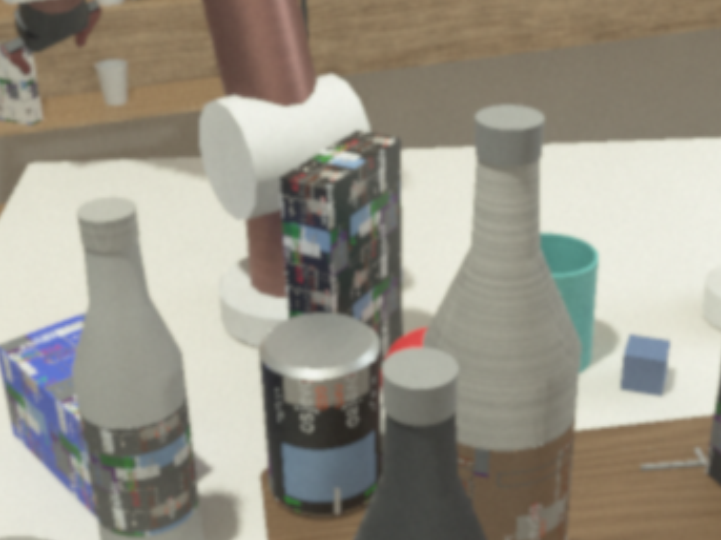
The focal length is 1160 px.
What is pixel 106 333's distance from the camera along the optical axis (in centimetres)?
61.1

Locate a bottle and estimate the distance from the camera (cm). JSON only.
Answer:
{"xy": [133, 410], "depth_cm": 62.2}

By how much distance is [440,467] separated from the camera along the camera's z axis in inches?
18.18

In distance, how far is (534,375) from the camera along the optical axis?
0.523 meters

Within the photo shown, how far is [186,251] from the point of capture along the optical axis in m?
1.067

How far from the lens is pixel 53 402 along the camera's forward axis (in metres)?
0.729

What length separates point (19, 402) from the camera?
2.568 feet

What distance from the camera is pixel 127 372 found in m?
0.614

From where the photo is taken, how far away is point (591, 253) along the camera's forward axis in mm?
858
